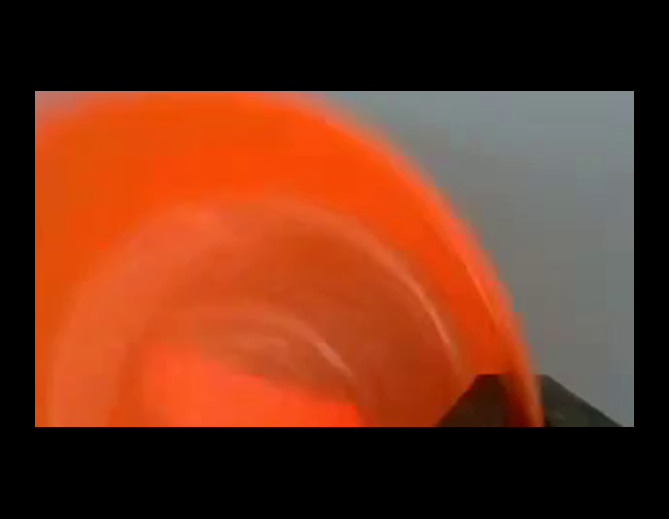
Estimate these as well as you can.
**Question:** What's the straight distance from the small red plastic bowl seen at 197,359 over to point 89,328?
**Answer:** 2.3 cm.

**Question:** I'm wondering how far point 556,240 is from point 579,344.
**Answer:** 2.3 cm.

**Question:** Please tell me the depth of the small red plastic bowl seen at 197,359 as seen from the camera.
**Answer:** 14.2 cm.

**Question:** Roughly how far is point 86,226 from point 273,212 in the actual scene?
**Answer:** 3.7 cm.

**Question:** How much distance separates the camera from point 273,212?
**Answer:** 13.5 cm.

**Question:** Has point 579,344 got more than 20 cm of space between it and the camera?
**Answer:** Nope.

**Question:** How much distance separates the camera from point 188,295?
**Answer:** 14.1 cm.

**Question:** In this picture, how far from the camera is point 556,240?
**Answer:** 13.2 cm.

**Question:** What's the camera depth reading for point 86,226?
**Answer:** 13.9 cm.

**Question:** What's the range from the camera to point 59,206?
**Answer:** 13.6 cm.

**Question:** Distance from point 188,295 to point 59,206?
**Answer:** 2.9 cm.

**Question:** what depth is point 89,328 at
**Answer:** 14.4 cm.

